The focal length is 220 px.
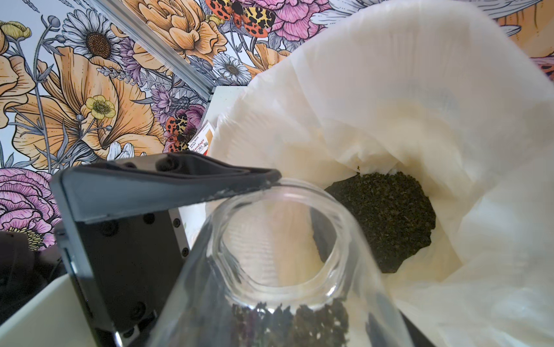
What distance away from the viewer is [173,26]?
1.883 feet

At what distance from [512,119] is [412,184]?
26.5 cm

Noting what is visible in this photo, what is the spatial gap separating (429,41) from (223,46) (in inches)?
20.31

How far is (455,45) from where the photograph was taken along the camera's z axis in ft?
0.543

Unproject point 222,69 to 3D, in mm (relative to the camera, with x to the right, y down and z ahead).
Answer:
(-166, -290, 682)

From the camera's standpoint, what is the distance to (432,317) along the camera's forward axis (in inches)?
5.18

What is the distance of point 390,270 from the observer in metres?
0.349

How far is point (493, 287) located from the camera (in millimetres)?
122

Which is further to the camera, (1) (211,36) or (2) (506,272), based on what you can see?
(1) (211,36)

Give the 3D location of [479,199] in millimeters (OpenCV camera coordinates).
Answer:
(158, 19, 170)

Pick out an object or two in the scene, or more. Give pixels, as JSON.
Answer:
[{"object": "tipped jar", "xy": [213, 288]}]

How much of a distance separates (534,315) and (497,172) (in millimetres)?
86

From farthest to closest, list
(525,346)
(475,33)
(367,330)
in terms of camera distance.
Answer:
(475,33), (525,346), (367,330)

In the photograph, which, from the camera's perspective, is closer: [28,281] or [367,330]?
[367,330]

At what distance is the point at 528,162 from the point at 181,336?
196 millimetres

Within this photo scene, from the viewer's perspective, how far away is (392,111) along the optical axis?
0.261 m

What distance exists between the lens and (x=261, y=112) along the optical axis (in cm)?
25.4

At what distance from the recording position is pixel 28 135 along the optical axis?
491mm
